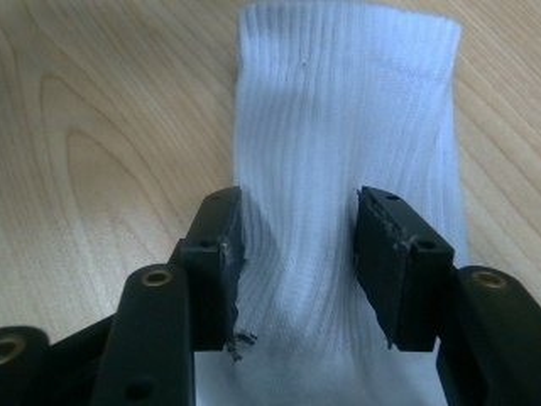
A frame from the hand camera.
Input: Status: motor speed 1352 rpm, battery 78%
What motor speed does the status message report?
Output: 1352 rpm
Input: Which of these is closer to the viewer: the spot at [313, 202] or the spot at [110, 213]?
Output: spot at [313, 202]
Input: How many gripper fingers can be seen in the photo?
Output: Two gripper fingers
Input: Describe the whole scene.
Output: A white ribbed sock lies on a light surface with a wood-grain pattern. Two black gripper fingers reach in from the lower left and lower right, one on each side of the sock.
Input: Depth check: which is nearer the camera, the sock at pixel [345, 109] or the spot at [31, 31]?
Output: sock at pixel [345, 109]
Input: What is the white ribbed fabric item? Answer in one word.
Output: Sock
